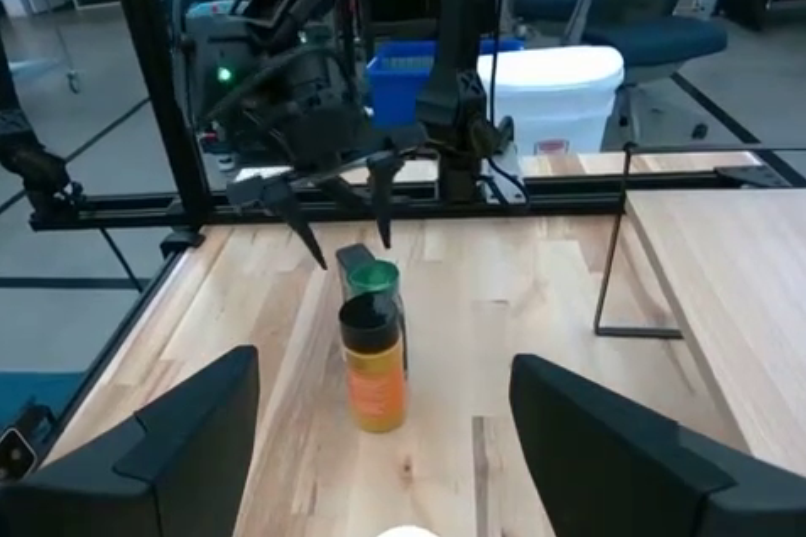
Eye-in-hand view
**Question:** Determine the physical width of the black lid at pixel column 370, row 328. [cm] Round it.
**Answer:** 4 centimeters

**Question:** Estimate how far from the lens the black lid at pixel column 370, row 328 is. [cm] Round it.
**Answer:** 39 centimeters

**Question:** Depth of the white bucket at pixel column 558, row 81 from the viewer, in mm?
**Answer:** 1601 millimeters

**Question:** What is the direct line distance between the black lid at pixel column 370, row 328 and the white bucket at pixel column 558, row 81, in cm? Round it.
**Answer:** 150 centimeters

